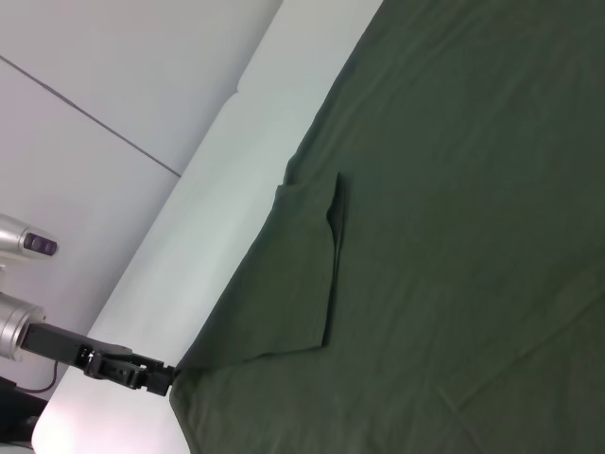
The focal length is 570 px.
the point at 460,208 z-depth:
42.2 centimeters.
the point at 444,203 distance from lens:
43.6 centimeters.
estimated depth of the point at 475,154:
43.8 centimeters.
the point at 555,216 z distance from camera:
36.2 centimeters.
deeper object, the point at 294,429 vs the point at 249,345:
The point at 249,345.
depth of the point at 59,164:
79.9 centimeters.
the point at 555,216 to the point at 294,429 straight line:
24.1 centimeters.
